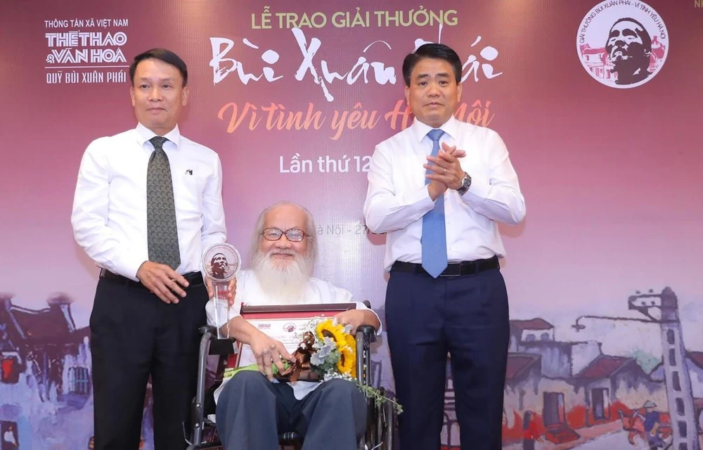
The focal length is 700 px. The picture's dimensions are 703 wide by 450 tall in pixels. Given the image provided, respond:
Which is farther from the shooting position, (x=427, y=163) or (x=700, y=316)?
(x=700, y=316)

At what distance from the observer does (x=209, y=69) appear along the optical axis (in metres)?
4.05

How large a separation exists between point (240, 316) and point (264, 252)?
1.32 ft

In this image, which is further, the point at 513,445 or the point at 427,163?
the point at 513,445

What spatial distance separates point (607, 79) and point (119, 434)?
3.16m

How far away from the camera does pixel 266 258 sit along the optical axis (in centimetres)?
330

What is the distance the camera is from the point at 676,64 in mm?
3951

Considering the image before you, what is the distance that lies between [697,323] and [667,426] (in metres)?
0.60

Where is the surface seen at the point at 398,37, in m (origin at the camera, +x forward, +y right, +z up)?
(4.02, 0.27, 1.08)

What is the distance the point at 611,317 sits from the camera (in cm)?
393

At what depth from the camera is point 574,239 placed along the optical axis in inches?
156

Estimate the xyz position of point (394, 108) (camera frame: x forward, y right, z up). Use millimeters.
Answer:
(4020, 245, 670)

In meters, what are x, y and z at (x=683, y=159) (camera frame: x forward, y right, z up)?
(3.93, 1.87, 0.37)

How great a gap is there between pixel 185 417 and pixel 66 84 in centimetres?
213

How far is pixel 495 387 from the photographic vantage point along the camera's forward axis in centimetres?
307

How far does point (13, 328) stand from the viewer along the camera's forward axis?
13.2 feet

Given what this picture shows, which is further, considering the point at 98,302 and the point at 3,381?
the point at 3,381

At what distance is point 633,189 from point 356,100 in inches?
65.1

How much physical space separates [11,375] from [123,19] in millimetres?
2160

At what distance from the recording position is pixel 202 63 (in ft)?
13.3

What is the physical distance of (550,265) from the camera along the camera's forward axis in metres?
3.96
